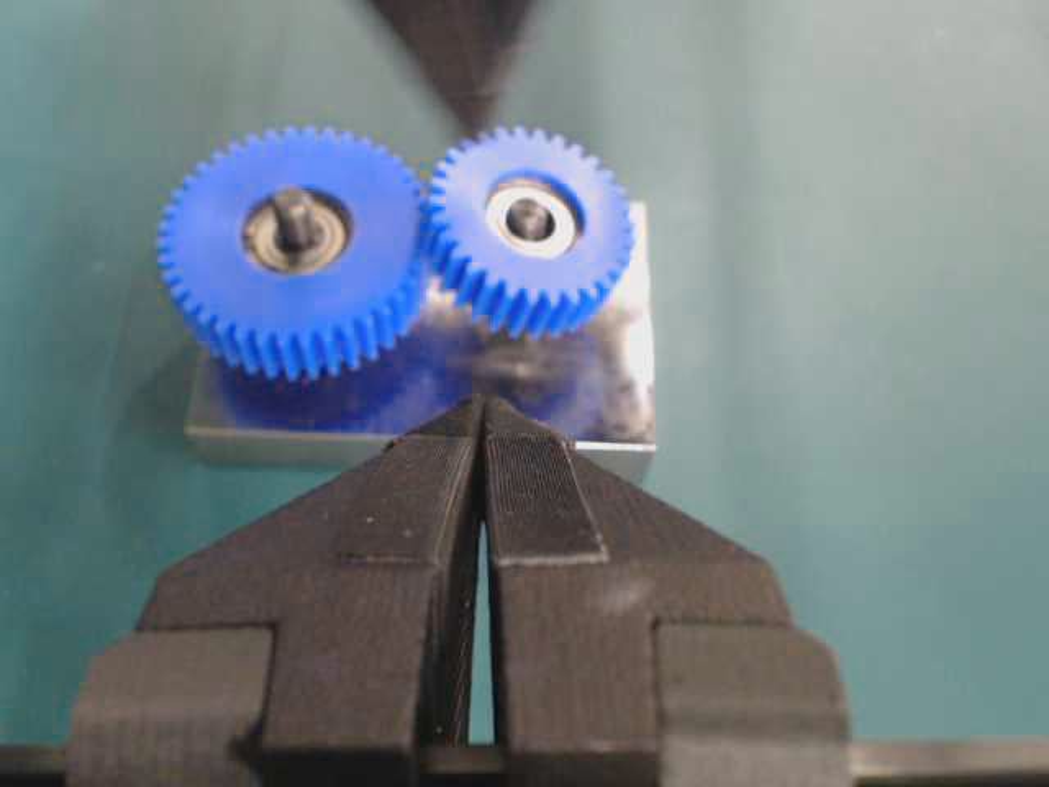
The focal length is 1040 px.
- How wide is the larger blue gear at <274, 323> where the fingers would close on it?
- 67 millimeters
- Find the distance between the larger blue gear at <274, 323> and the camera.
- 258 millimeters
